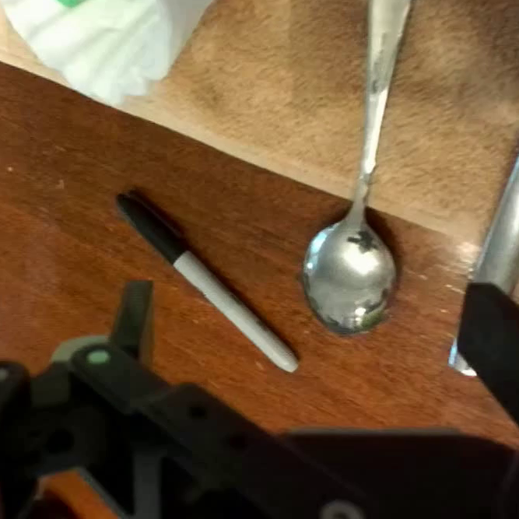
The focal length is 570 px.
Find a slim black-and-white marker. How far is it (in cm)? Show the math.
Pixel: (145, 220)
Edges: (120, 195), (295, 369)
Span in pixels = √((295 − 120)² + (369 − 195)²) = 247 px
Actual span ≈ 13.6 cm
Distance = focal length × actual span / span in pixels = 570 × 13.6 / 247 = 31.4 cm
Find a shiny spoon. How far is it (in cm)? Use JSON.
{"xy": [349, 267], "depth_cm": 26.5}
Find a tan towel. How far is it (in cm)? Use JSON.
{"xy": [259, 93], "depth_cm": 26.5}
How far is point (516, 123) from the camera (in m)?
0.216
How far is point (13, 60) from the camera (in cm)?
34.0
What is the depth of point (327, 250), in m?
0.269
